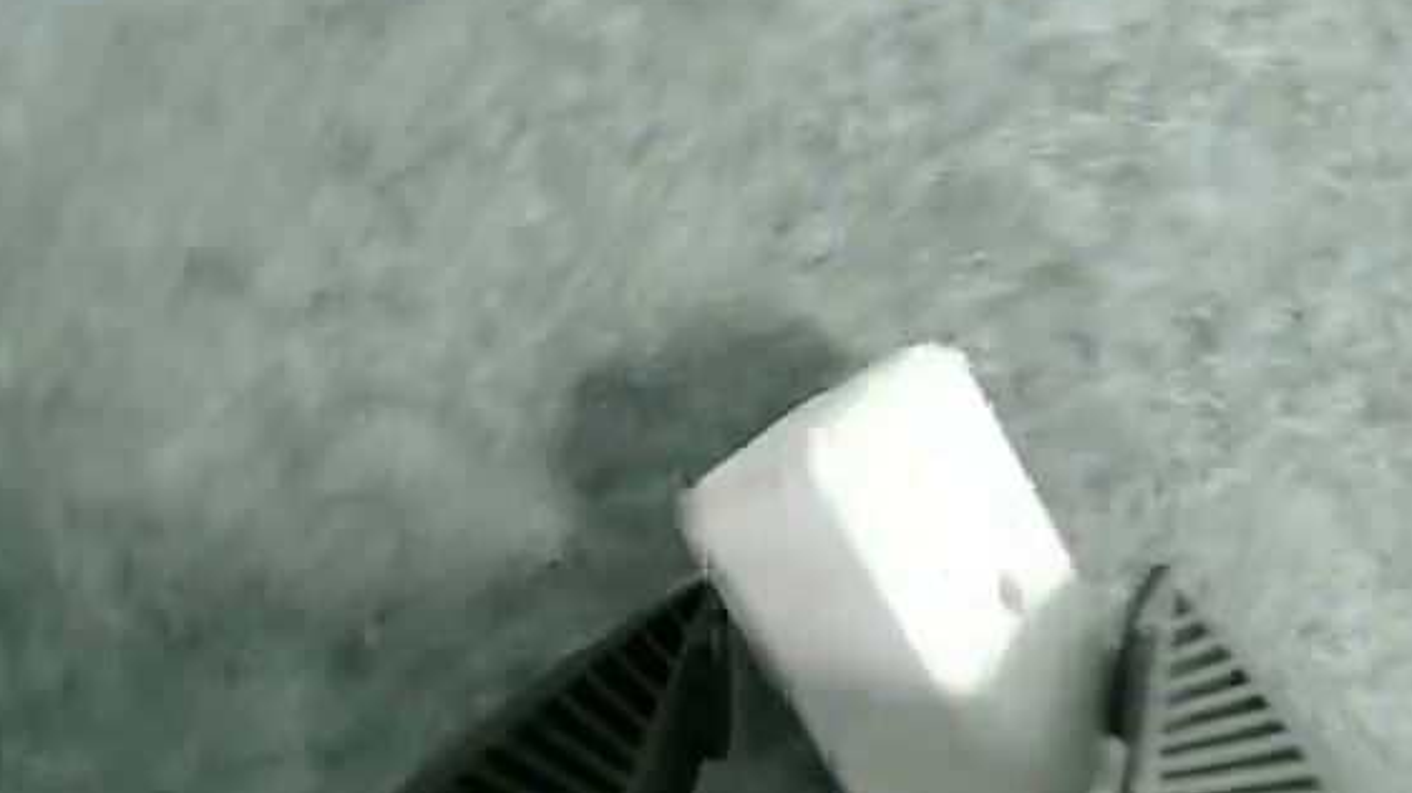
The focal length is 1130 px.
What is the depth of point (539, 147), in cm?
12.9
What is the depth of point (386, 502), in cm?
12.1
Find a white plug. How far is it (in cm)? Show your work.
Position in the image: (879, 547)
Edges: (807, 728), (1079, 581)
Apparent size = √((1079 - 807)² + (728 - 581)²) = 309 px
Physical size ≈ 3.1 cm
Distance = focal length · physical size / apparent size = 1130 · 3.1 / 309 = 11.3 cm
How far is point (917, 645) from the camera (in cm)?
10.6
